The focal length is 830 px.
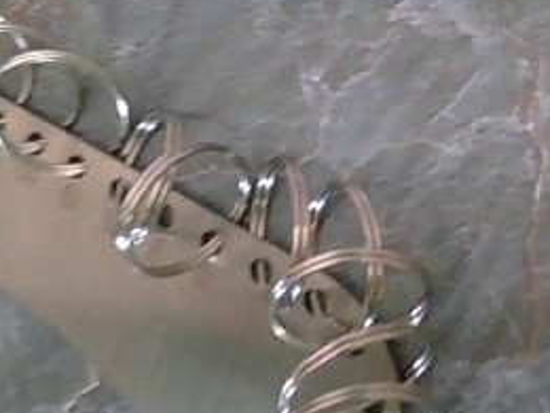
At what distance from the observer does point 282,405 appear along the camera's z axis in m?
0.13

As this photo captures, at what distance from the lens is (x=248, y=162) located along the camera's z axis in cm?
13.3

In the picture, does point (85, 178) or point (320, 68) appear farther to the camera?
point (85, 178)

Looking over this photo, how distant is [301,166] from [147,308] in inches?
1.49

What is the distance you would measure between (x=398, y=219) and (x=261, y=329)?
30mm

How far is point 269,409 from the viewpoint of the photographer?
0.13 meters

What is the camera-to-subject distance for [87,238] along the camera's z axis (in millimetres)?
149

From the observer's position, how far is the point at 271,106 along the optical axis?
0.13 m

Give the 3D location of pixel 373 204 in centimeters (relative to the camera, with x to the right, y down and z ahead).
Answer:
(1.5, 0.0, 12.2)

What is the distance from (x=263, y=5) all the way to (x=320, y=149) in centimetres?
2.4

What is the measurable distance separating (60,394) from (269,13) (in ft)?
0.26

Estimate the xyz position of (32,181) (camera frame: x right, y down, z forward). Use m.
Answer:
(-0.043, -0.004, 0.155)

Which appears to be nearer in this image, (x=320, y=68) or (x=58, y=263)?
(x=320, y=68)

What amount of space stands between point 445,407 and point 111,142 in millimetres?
72

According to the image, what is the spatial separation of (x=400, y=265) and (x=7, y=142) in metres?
0.08

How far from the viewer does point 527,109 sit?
4.34 inches

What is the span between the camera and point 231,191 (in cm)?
13.5

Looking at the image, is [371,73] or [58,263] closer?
[371,73]

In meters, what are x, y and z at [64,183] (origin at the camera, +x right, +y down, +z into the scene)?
(-0.037, -0.004, 0.151)

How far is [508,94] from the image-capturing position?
0.11 metres

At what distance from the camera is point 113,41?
0.15 meters
